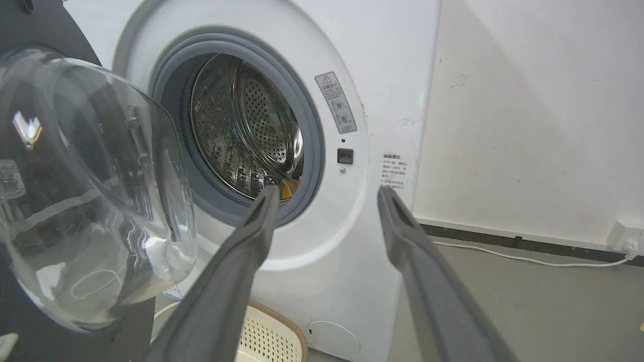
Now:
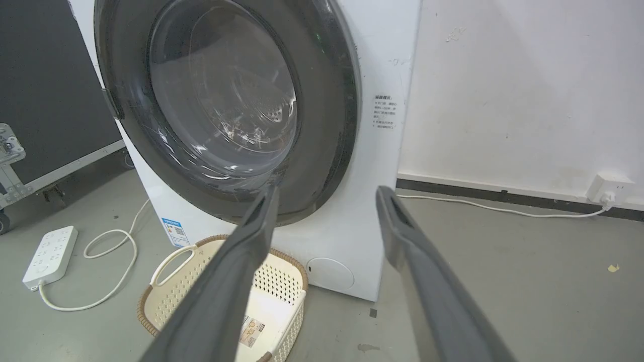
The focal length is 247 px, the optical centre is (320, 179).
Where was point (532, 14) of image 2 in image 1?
[538, 61]
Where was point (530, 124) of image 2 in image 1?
[542, 168]
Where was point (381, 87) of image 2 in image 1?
[390, 146]
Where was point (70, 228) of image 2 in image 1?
[61, 266]
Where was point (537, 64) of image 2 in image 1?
[546, 109]
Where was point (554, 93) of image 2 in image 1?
[566, 138]
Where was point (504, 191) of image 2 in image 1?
[518, 237]
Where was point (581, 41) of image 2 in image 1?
[591, 86]
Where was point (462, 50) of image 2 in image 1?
[468, 95]
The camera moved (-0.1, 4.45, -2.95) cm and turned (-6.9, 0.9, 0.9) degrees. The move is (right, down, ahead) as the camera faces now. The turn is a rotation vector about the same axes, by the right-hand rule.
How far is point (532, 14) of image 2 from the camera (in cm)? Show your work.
Match in image 1: (538, 61)
Lens distortion: too large to triangulate
Depth by eye ≈ 62.2 cm
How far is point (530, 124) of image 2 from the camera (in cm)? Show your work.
Match in image 1: (542, 168)
Lens distortion: too large to triangulate
Depth by eye ≈ 74.4 cm
